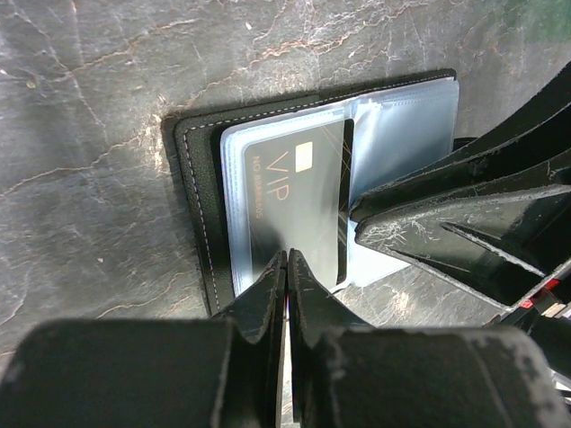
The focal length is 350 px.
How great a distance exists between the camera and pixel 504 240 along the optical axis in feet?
0.497

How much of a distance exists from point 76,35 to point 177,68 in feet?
0.090

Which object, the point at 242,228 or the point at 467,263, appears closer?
the point at 242,228

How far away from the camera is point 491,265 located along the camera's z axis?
162 millimetres

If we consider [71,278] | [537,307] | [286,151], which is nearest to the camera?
[71,278]

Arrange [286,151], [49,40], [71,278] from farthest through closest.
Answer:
[286,151], [71,278], [49,40]

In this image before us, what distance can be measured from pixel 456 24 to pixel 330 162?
11.1 cm

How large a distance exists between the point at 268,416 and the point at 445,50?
19.3cm

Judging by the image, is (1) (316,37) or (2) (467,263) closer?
(1) (316,37)

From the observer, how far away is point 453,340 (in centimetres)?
3.2

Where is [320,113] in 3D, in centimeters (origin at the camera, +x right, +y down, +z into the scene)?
(1.4, -3.9, 13.6)

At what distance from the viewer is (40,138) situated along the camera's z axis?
9.6cm

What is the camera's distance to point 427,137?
18.1 centimetres

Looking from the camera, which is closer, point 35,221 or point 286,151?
point 35,221

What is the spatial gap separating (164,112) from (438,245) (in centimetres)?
12.3

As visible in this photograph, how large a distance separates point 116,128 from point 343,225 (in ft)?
0.342

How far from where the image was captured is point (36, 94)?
0.303ft

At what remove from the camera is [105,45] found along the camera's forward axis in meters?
0.098

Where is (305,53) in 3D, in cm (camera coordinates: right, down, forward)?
(0.8, -6.2, 13.6)

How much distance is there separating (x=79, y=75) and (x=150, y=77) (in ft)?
0.062

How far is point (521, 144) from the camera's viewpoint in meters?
0.152

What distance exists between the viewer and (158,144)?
11.4 cm

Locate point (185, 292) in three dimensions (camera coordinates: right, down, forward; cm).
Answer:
(-3.9, 3.1, 13.8)
